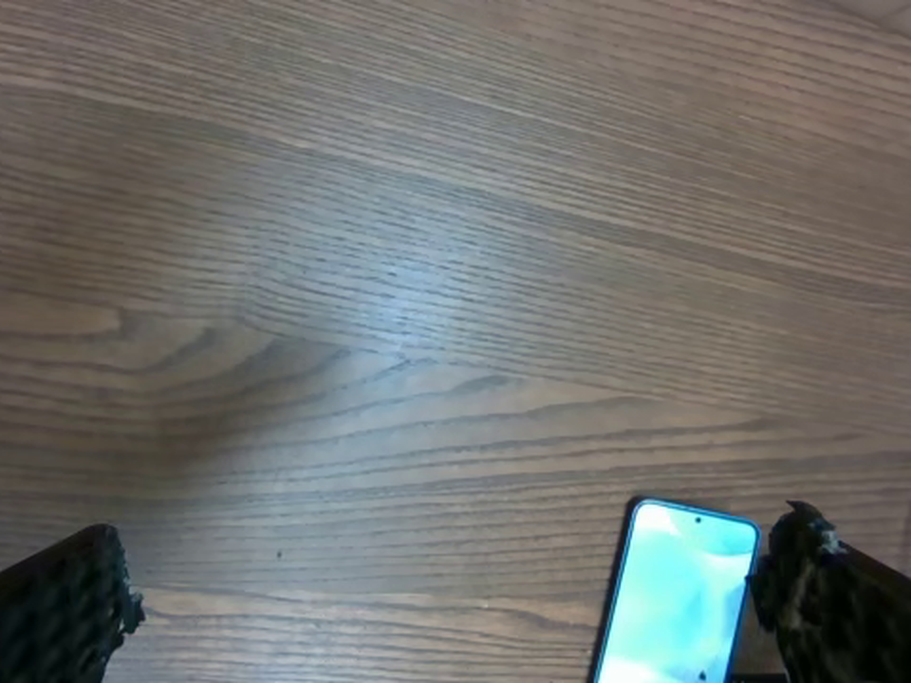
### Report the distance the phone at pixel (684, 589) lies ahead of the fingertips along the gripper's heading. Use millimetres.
186 mm

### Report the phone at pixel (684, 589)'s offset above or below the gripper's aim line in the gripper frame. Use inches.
Down 8.4 in

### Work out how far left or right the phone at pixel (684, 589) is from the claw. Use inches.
Right 5.8 in

